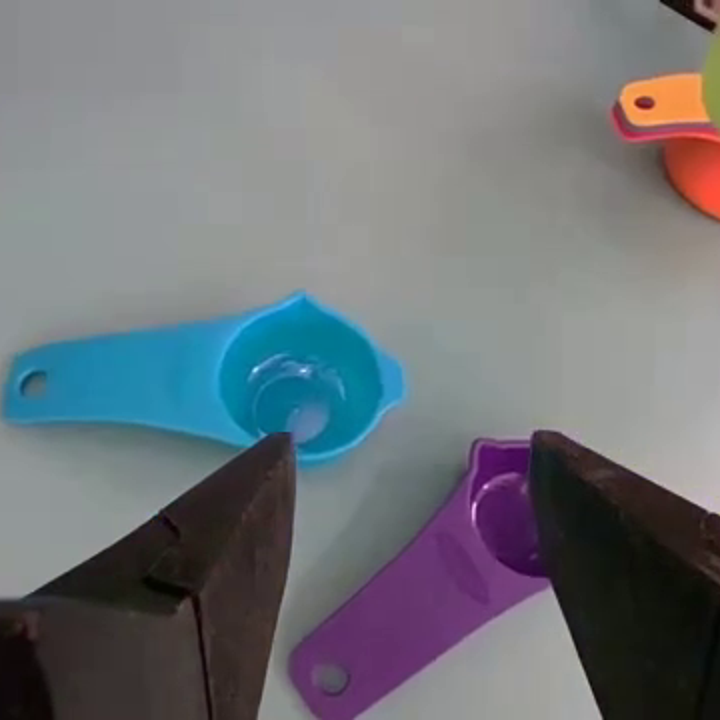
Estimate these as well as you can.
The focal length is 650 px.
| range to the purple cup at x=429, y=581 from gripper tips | 13 cm. |
